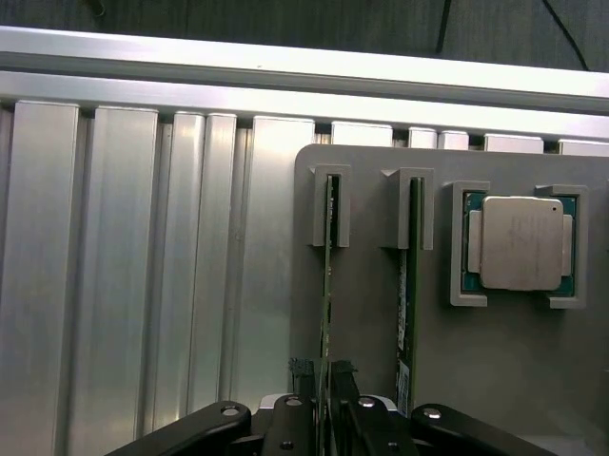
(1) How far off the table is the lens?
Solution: The lens's height over the table is 19 centimetres.
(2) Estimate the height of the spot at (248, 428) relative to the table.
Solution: Relative to the table, the height of the spot at (248, 428) is 8 centimetres.
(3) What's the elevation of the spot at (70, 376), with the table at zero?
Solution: Relative to the table, the height of the spot at (70, 376) is 0 centimetres.
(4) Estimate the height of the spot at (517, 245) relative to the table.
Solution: The spot at (517, 245) is 2 centimetres above the table.
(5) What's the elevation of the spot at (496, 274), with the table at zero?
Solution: Measured up from the table, the spot at (496, 274) is at 2 centimetres.
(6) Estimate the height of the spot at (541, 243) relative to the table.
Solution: The spot at (541, 243) is 2 centimetres above the table.
